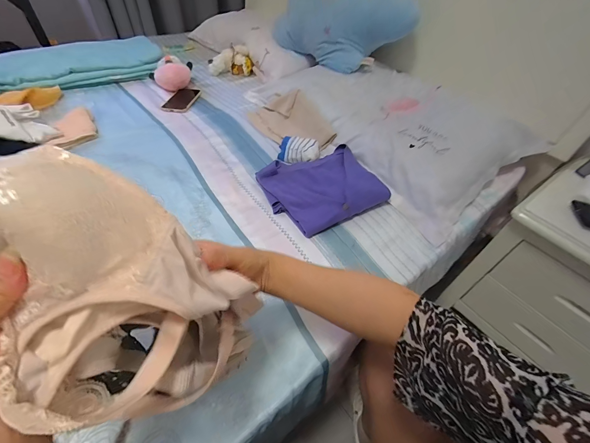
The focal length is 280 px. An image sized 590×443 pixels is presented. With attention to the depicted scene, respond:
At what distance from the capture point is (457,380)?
26.4 centimetres

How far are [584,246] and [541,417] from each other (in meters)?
0.529

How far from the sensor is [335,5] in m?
0.796

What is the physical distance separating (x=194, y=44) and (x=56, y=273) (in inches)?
50.02

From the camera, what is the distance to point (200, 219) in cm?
57.2

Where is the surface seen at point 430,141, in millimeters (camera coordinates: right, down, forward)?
(307, -182, 633)

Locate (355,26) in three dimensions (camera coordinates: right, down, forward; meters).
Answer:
(0.172, -0.550, 0.793)

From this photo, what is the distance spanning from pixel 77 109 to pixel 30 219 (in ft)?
2.614

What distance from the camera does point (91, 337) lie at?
195 mm

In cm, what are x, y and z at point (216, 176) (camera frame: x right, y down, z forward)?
(-18.3, -10.5, 65.6)

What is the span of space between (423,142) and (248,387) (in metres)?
0.593

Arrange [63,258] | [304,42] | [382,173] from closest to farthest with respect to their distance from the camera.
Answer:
[63,258]
[382,173]
[304,42]

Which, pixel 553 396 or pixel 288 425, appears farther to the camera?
pixel 288 425

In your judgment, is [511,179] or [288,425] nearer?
[288,425]

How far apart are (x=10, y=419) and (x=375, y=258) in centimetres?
49.4

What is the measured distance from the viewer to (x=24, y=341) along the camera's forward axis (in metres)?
0.177

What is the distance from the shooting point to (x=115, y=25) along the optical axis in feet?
3.954

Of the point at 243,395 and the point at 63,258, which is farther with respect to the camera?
the point at 243,395

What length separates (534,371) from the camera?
0.234 meters

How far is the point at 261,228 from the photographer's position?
1.853ft

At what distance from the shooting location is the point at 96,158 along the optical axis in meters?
0.643

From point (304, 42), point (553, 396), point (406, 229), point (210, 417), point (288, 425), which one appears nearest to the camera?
point (553, 396)

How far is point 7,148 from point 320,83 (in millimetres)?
805
